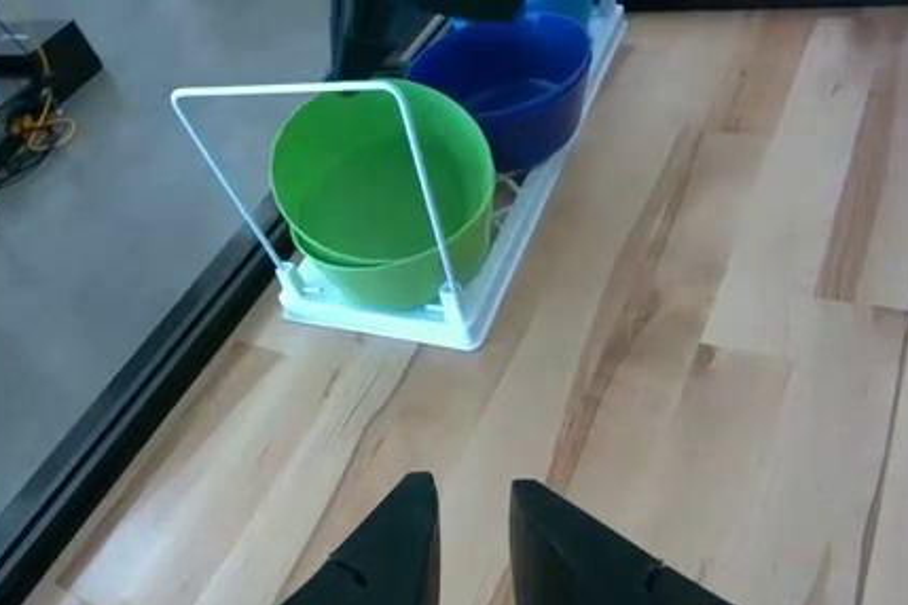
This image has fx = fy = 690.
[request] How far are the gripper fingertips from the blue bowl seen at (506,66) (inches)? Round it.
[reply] Roughly 18 inches
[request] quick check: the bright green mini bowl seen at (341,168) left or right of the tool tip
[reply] Left
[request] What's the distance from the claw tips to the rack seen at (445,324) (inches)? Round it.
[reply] Roughly 11 inches
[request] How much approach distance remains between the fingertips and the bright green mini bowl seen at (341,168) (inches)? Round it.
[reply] Roughly 13 inches
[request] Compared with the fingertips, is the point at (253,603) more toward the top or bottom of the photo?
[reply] Bottom
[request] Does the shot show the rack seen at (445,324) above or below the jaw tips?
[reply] Above
